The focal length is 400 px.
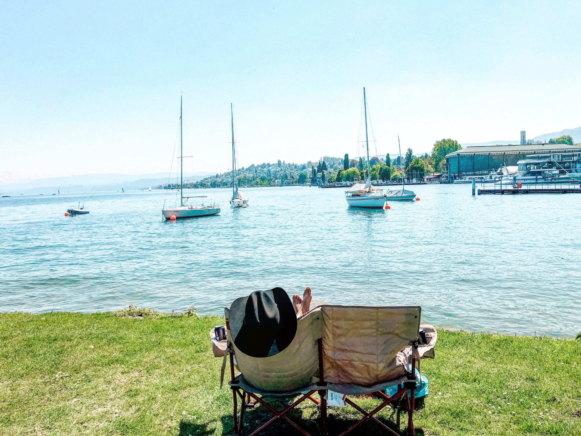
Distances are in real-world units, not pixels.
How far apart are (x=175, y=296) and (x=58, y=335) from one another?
22.5 feet

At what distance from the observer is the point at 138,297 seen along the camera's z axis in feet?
45.7

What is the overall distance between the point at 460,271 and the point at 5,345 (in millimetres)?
15352

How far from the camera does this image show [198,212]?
53185 millimetres

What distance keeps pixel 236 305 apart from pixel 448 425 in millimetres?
2422

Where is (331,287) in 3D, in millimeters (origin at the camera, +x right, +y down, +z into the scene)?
(1490, 2525, 14648)

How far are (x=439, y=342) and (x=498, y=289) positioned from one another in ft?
26.1

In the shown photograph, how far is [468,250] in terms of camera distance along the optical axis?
2208cm

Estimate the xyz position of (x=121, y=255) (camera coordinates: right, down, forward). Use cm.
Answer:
(-1052, 232, 2507)

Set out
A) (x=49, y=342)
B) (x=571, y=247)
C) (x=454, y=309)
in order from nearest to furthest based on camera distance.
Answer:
(x=49, y=342) < (x=454, y=309) < (x=571, y=247)

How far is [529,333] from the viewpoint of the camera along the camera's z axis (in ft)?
29.2

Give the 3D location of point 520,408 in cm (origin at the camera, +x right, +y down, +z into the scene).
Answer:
(237, 197, 415)

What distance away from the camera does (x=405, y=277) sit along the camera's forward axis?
52.4 feet

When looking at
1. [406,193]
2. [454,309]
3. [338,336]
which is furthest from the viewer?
[406,193]

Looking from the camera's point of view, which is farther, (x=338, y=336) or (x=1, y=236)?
(x=1, y=236)

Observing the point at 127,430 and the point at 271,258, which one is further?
the point at 271,258

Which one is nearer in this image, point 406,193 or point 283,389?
point 283,389

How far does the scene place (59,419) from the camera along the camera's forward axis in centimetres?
422

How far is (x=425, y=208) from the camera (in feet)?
186

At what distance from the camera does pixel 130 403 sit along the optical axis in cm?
454

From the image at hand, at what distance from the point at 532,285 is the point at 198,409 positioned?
1303 centimetres

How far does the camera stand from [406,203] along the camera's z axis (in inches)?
2754

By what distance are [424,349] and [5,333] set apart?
7.04 meters
